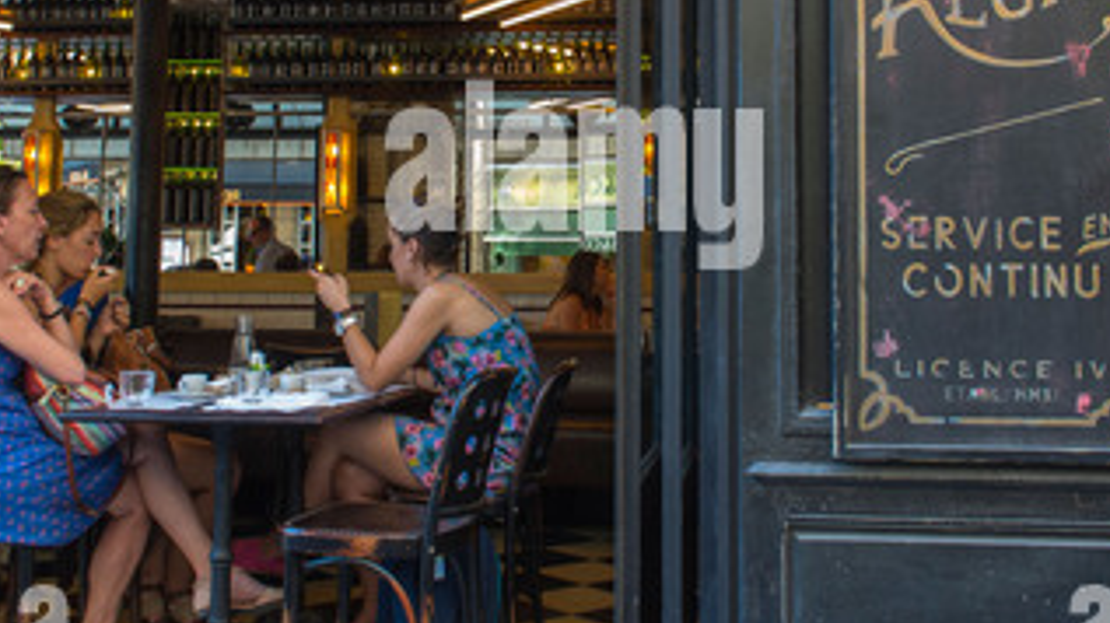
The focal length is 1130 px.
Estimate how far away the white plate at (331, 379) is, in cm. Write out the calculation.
Endpoints: (304, 381), (359, 381)
Real size ≈ 17.2 cm
Size in pixels = 359 − 304 = 55 px
Distance = focal length × real size / size in pixels = 1130 × 17.2 / 55 = 353.4 cm
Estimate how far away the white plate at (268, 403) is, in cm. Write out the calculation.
Endpoints: (213, 402), (337, 402)
Real size ≈ 33.9 cm
Size in pixels = 337 − 213 = 124 px
Distance = focal length × real size / size in pixels = 1130 × 33.9 / 124 = 308.9 cm
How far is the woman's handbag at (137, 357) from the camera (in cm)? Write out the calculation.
Endpoints: (100, 362), (169, 362)
Real size ≈ 24.5 cm
Size in pixels = 169 − 100 = 69 px
Distance = focal length × real size / size in pixels = 1130 × 24.5 / 69 = 401.2 cm
